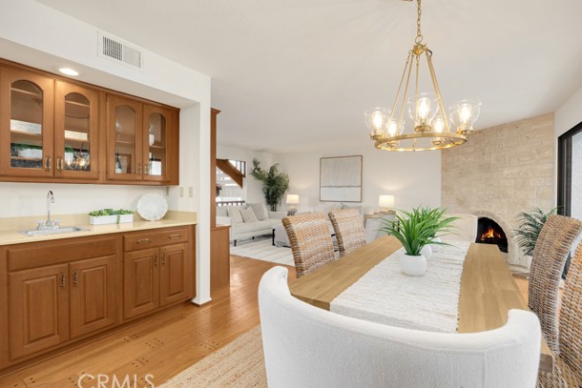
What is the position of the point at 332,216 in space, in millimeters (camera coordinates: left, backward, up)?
(-325, -2293, -180)

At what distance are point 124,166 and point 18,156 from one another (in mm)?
733

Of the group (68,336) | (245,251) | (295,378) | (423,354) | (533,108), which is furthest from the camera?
(245,251)

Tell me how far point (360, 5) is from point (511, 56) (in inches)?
59.1

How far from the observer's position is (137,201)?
305cm

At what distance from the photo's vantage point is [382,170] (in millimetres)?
6937

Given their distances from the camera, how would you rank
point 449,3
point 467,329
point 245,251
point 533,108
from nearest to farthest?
1. point 467,329
2. point 449,3
3. point 533,108
4. point 245,251

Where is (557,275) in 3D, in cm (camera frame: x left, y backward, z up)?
(-131, -143, -40)

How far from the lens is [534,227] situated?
367 cm

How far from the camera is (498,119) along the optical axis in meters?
4.39

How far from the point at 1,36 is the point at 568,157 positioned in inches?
220

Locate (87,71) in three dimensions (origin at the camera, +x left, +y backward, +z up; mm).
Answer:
(1470, -2111, 881)

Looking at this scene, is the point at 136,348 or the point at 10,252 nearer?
the point at 10,252

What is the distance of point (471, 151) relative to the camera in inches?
203

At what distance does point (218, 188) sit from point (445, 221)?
6293 millimetres

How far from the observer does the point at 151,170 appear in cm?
286

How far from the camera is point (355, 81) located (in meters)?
2.96

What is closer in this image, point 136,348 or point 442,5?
point 442,5

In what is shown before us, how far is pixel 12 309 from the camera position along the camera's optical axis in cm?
180

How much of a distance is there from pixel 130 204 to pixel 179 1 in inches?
79.7

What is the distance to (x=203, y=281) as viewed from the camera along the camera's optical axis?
295cm

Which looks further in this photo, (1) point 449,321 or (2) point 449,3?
(2) point 449,3

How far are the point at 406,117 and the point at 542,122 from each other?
1.92 m
